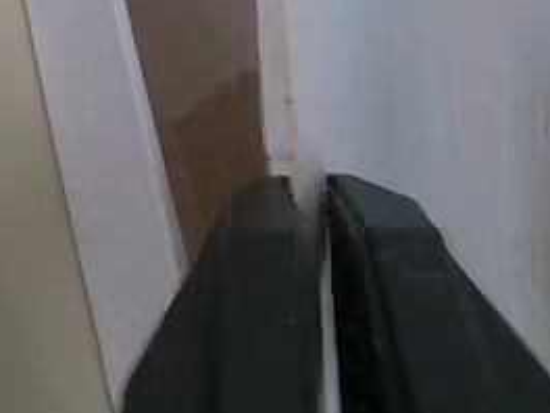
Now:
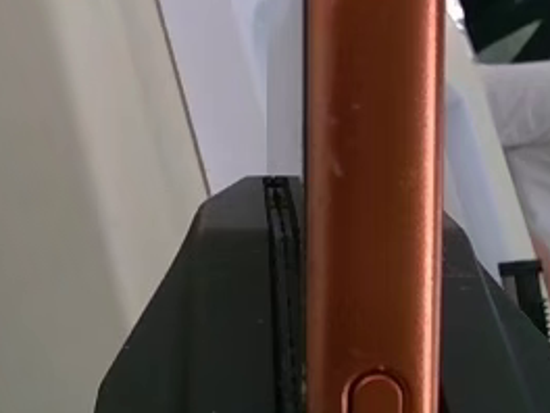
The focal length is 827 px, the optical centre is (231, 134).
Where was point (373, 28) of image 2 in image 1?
moved
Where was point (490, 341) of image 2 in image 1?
on the gripper
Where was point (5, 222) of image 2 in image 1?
out of view
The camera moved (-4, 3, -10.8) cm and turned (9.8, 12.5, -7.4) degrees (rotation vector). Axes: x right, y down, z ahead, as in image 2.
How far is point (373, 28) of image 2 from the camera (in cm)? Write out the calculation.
Same point in image 1: it moved, so can't triangulate
Estimated depth ≈ 5.8 cm
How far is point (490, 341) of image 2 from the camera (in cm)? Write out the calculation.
Same point in image 1: it moves with the camera, so can't triangulate
Estimated depth ≈ 7.0 cm
